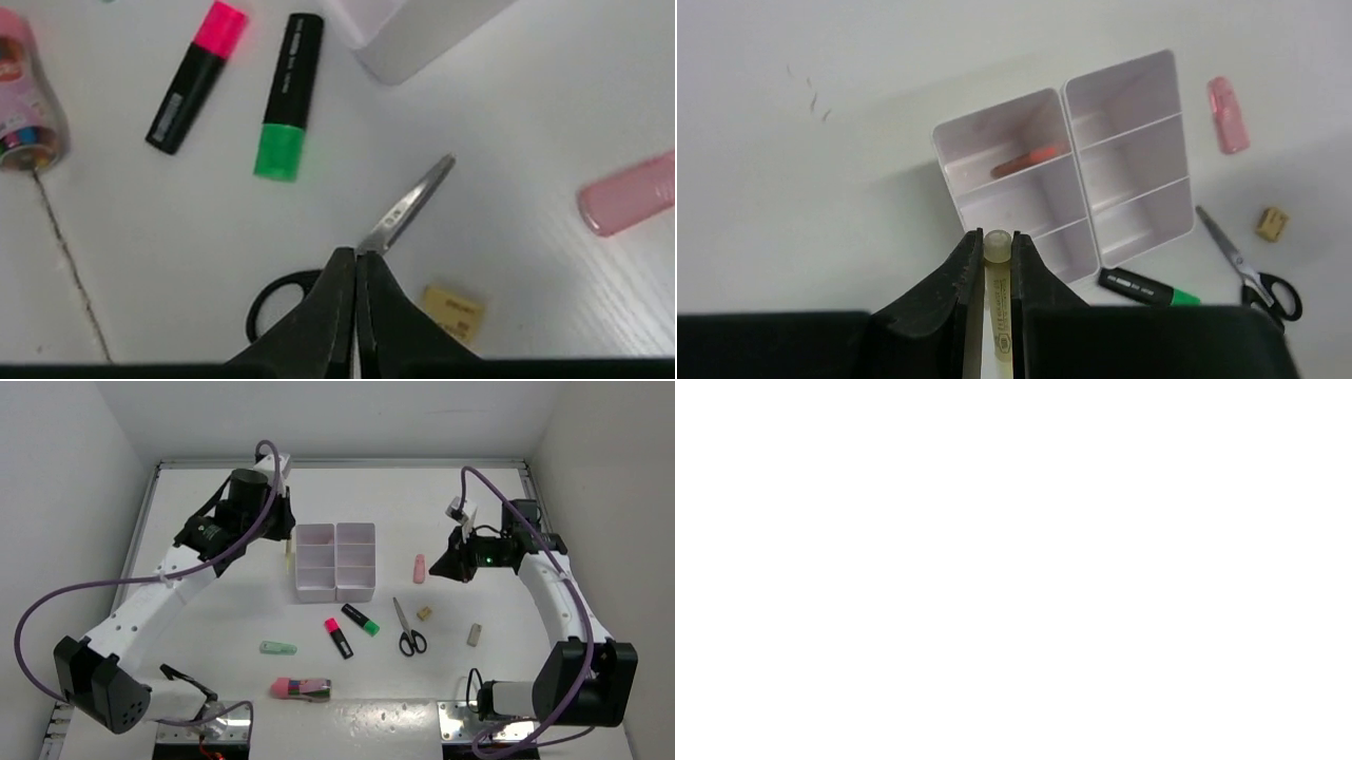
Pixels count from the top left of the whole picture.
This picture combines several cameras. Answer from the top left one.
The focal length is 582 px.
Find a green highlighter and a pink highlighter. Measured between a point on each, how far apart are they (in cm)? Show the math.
Green highlighter: pixel (286, 97), depth ≈ 34.8 cm
Pink highlighter: pixel (197, 77), depth ≈ 37.1 cm
Difference in the image plane ≈ 6.3 cm
Depth difference = 37.1 − 34.8 = 2.3 cm
Distance = √(difference in the image plane² + depth difference²) = √(6.3² + 2.3²) = 6.7 cm
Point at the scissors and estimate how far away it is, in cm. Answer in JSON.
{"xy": [406, 204], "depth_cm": 32.9}
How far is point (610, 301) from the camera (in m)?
0.289
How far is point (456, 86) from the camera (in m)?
0.332
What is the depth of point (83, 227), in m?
0.397
